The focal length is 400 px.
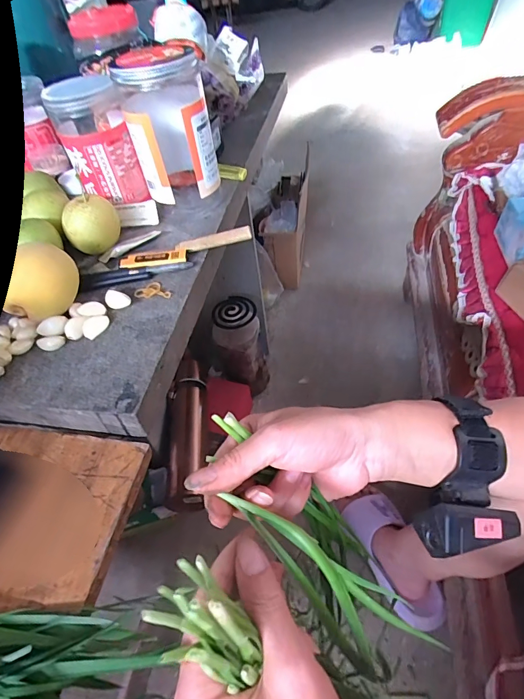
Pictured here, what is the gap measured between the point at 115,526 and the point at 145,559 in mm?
569

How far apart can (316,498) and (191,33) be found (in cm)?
70.9

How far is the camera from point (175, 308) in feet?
1.36

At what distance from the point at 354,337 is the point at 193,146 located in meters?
0.78

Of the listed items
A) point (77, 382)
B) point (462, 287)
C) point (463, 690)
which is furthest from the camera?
point (462, 287)

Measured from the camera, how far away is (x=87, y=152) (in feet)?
1.54

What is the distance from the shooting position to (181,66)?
43.1 cm

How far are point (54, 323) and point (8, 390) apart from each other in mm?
74

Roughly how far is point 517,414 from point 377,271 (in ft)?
4.72

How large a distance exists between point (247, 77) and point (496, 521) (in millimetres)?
743

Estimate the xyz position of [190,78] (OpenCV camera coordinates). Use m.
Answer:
(-0.081, -0.309, 0.455)

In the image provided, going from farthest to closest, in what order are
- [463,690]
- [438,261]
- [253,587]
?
[438,261] > [463,690] > [253,587]

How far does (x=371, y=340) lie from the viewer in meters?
1.15

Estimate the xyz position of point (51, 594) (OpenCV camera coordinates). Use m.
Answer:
(-0.143, 0.167, 0.272)

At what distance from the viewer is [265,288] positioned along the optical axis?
1213 mm

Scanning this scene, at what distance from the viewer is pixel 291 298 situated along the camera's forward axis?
1.25 metres

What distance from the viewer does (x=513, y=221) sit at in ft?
2.31

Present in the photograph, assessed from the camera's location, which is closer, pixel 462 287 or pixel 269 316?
pixel 462 287

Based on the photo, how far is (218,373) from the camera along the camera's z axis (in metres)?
1.07

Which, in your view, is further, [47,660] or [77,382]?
[77,382]

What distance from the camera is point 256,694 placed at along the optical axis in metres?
0.19

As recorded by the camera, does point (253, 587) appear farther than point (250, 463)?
No

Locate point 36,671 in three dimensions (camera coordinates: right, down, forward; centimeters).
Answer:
(-13.5, 19.3, 24.0)
